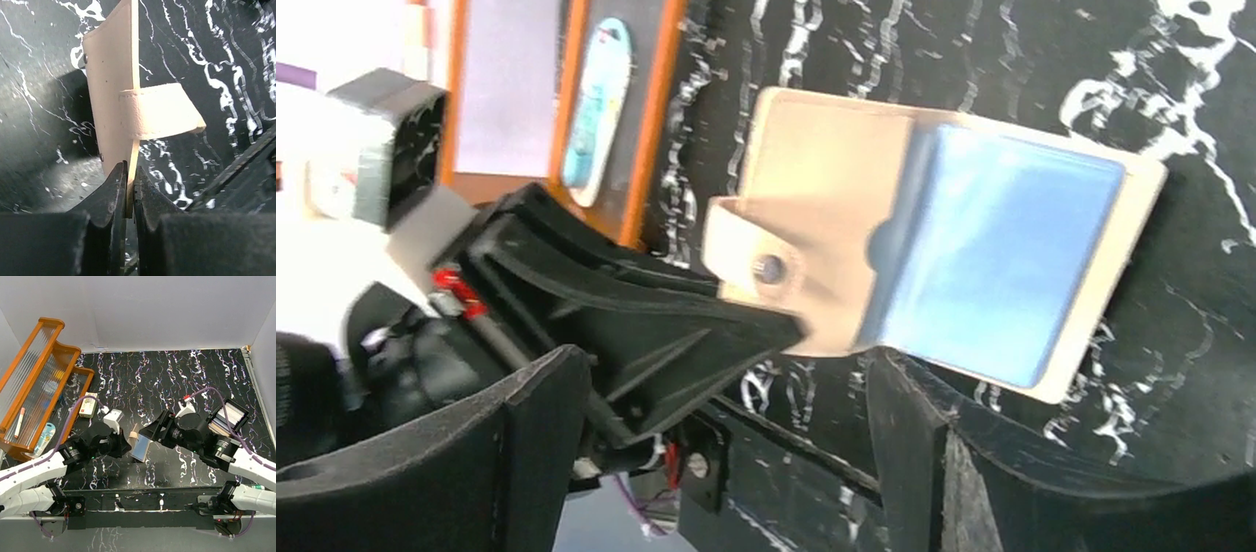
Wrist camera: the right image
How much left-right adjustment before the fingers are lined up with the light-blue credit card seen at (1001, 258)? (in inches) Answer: right: 4.1 inches
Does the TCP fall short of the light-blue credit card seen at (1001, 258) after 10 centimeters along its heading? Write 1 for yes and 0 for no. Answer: 0
